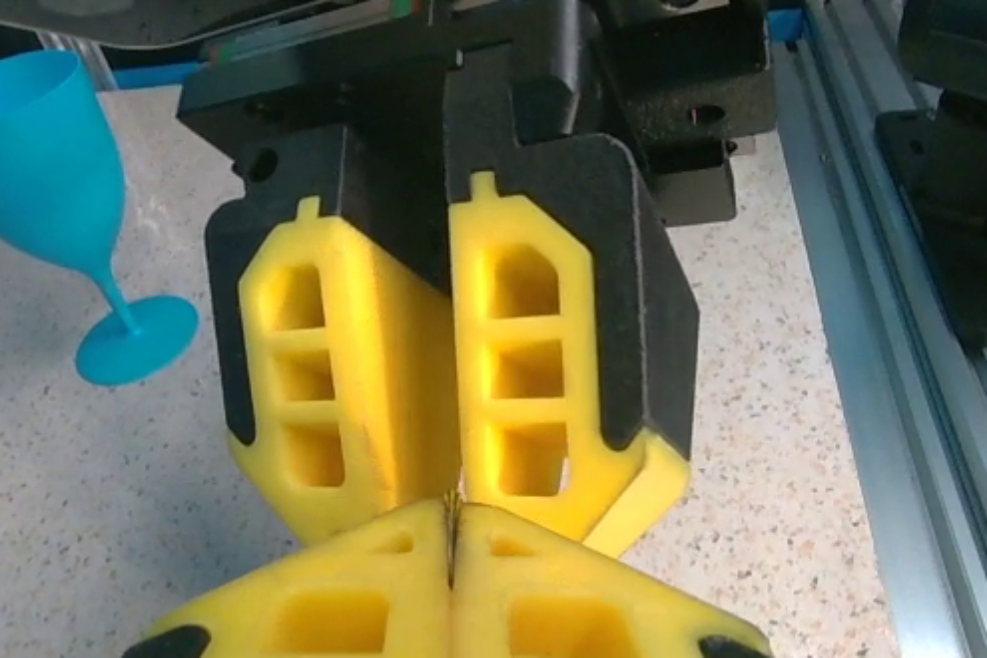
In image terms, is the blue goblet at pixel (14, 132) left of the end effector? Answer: Yes.
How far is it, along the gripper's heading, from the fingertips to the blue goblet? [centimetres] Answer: 25.6 cm.
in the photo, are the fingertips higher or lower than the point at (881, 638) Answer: Higher.
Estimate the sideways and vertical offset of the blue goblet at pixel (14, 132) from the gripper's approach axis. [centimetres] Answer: 19.3 cm to the left / 2.8 cm down.
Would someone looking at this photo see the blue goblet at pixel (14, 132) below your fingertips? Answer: No.
